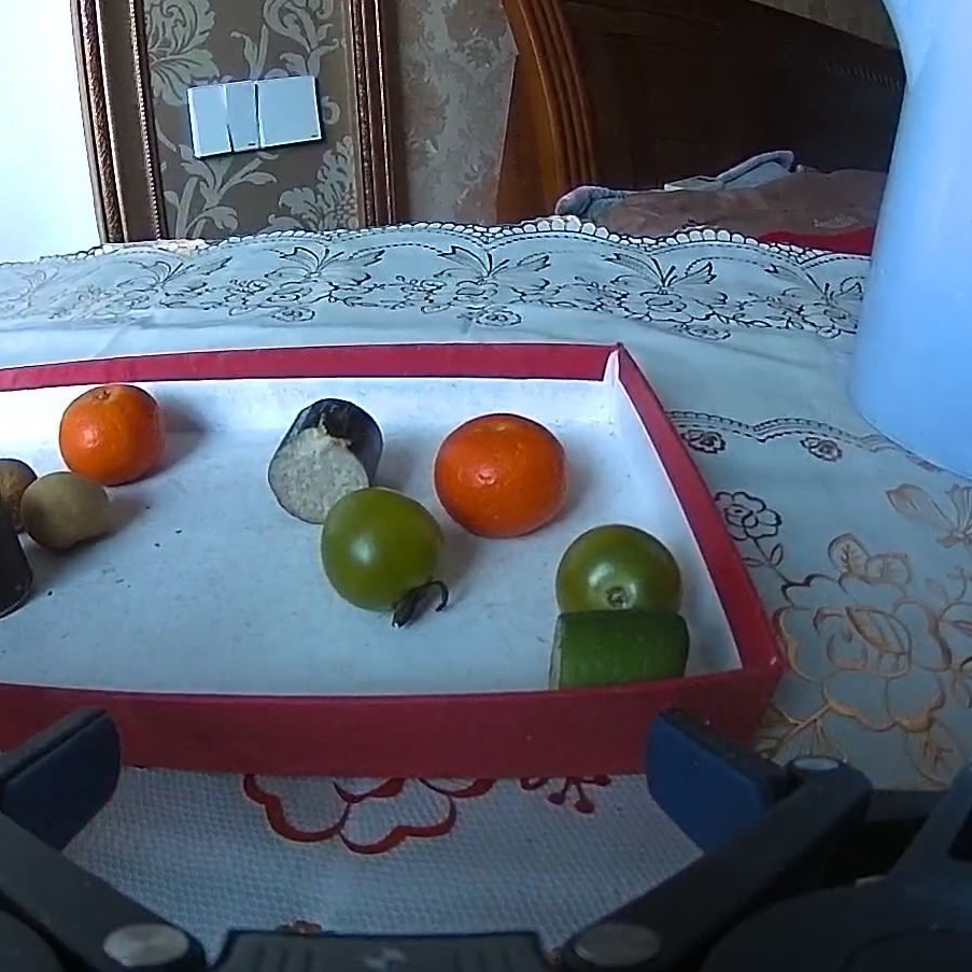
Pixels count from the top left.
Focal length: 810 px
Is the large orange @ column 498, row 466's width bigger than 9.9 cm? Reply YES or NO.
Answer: NO
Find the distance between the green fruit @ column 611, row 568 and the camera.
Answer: 19.8 cm
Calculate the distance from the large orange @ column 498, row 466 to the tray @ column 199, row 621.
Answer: 10.1 cm
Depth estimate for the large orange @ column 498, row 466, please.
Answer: 24.4 cm
